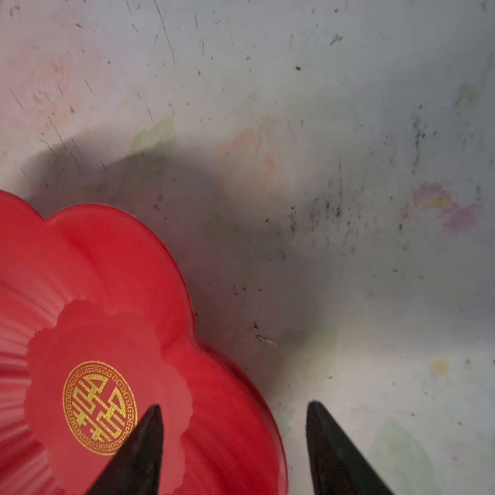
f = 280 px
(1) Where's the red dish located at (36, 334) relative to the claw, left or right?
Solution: left
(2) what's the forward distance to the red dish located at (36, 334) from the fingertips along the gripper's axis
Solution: 3.5 inches
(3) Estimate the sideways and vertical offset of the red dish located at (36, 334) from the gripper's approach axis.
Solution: 5.2 inches to the left, 1.6 inches down
